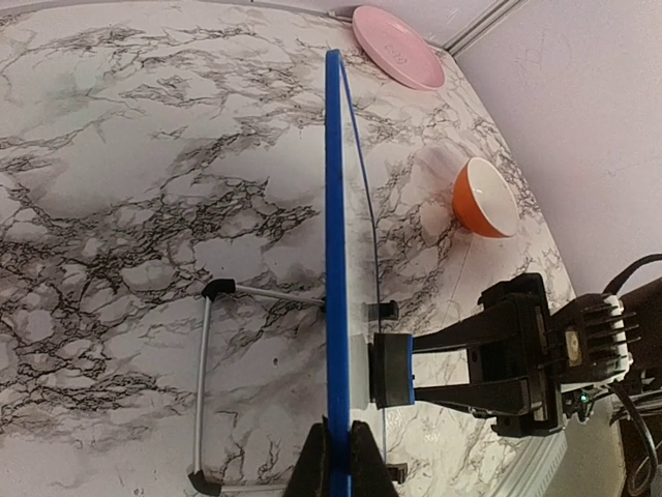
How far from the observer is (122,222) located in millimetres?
226

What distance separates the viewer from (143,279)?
223 mm

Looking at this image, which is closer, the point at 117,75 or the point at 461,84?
the point at 117,75

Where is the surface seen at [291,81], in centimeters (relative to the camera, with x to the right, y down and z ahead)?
(-5.4, -20.3, 37.2)

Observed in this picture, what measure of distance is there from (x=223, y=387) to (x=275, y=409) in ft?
0.14

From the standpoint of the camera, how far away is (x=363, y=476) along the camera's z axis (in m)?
0.07

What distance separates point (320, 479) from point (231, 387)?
0.19m

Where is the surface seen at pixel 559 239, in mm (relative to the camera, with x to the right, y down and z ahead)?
(513, -37, 698)

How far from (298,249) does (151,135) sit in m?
0.17

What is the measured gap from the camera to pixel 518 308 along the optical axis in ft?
0.59

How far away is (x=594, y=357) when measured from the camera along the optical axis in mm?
104

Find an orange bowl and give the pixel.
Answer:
(484,197)

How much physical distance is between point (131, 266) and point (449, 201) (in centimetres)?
39.1

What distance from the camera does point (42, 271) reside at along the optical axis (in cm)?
18.2

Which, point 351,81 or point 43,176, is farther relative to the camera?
point 351,81

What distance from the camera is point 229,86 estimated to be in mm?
321

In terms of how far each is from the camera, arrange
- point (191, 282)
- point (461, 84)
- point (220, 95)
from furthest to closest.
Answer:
point (461, 84)
point (220, 95)
point (191, 282)

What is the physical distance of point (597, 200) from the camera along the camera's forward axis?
23.85 inches
